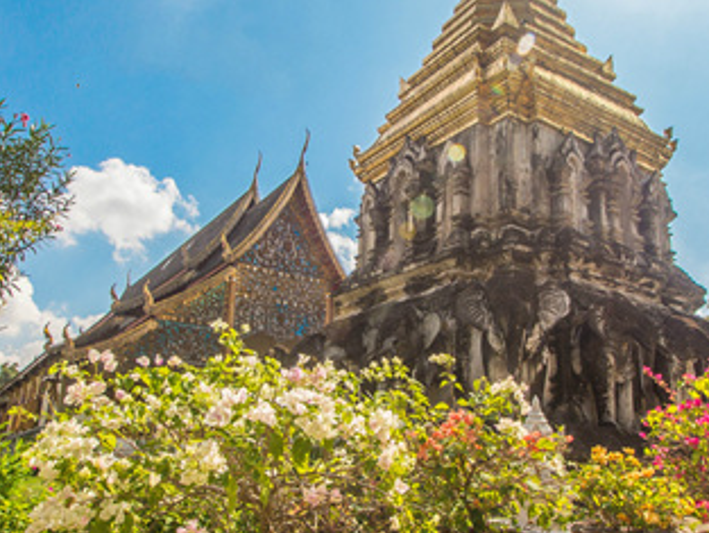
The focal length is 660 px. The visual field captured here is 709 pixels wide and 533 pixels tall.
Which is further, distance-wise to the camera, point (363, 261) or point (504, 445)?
point (363, 261)

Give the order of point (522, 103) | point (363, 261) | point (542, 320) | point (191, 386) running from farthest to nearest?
point (363, 261)
point (522, 103)
point (542, 320)
point (191, 386)

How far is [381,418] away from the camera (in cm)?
299

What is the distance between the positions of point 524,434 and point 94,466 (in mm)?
2071

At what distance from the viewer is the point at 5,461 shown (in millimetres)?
5623

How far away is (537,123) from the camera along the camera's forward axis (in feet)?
43.6

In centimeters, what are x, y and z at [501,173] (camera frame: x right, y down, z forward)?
(288, -181, 1285)

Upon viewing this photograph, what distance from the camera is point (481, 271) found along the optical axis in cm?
1212

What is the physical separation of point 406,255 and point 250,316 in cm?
357

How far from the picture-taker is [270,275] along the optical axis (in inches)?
570

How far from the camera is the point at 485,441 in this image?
342cm

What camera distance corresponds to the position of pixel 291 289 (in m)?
14.8

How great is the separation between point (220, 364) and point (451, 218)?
33.5 ft

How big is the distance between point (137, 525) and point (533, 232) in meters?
10.4

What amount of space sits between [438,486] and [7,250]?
7.98 feet

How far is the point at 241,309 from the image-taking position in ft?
45.5

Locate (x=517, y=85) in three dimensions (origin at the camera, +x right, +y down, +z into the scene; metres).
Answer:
(3.26, -3.61, 13.15)

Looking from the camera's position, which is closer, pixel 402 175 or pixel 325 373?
pixel 325 373

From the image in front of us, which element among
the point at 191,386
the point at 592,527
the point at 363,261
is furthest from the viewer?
the point at 363,261

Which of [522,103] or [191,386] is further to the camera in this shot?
[522,103]

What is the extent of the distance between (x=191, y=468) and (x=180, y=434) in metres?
0.36

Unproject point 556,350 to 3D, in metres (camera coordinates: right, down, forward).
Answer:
(3.20, 1.32, 10.44)

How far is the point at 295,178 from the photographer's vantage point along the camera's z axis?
15.1 meters
